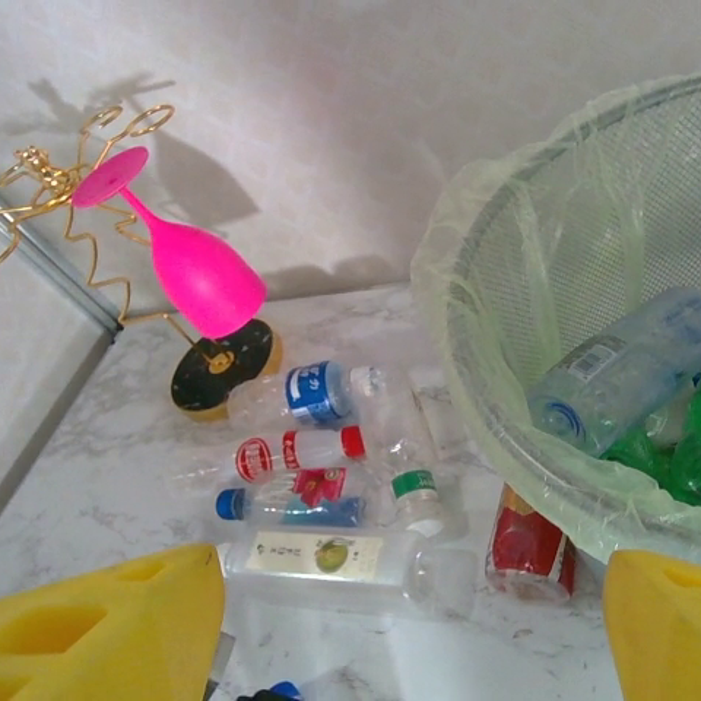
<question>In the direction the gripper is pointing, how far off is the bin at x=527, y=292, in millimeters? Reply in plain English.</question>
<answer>In the pointing direction, the distance still to close between the jaws and the bin at x=527, y=292 is 226 millimeters.</answer>
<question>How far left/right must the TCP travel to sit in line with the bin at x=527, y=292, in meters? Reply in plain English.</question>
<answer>Measured sideways from the fingers, the position of the bin at x=527, y=292 is 0.060 meters to the right.</answer>
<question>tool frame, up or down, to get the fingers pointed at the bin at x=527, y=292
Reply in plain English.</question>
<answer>In the gripper's frame, pointing straight at the bin at x=527, y=292 requires the gripper to move down.</answer>
